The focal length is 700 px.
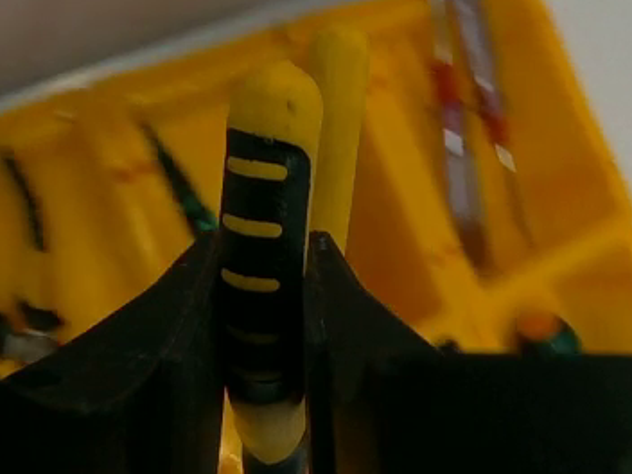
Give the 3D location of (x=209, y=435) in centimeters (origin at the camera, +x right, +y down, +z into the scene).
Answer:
(-1.6, 2.9, 10.4)

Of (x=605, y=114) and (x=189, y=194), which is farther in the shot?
(x=605, y=114)

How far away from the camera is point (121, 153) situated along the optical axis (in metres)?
0.288

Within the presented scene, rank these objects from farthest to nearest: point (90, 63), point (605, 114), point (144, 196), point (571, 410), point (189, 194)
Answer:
1. point (605, 114)
2. point (90, 63)
3. point (189, 194)
4. point (144, 196)
5. point (571, 410)

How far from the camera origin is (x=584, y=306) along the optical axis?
0.434 metres

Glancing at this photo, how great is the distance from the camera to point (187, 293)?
0.349ft

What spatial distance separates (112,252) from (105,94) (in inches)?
3.07

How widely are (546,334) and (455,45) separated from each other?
0.175 meters

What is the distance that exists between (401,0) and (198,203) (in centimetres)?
16.3

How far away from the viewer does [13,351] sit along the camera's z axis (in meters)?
0.311

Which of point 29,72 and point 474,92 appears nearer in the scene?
point 29,72

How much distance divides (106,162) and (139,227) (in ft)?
0.099

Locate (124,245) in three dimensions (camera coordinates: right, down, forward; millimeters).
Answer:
(-83, 3, 303)

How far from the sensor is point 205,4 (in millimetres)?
370

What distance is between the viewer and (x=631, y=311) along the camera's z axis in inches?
16.02

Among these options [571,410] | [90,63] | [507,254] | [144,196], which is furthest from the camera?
[507,254]

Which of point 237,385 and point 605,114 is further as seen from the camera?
point 605,114

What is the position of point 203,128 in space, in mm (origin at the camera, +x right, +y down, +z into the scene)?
(-61, -60, 379)

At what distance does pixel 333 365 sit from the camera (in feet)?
0.262

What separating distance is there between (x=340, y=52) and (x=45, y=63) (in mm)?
246

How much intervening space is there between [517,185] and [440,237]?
0.118m

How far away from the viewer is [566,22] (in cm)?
48.7

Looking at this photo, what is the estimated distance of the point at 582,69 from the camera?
1.601ft
